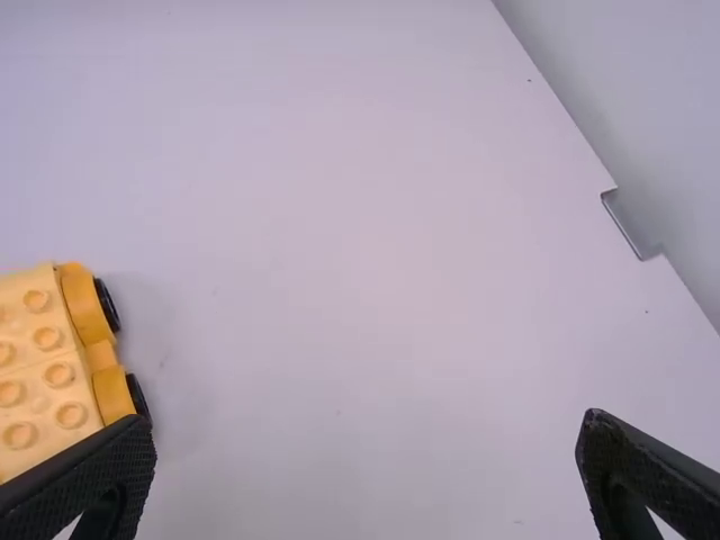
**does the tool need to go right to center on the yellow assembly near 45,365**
Nope.

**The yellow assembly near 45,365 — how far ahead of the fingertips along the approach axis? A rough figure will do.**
Close to 6 centimetres.

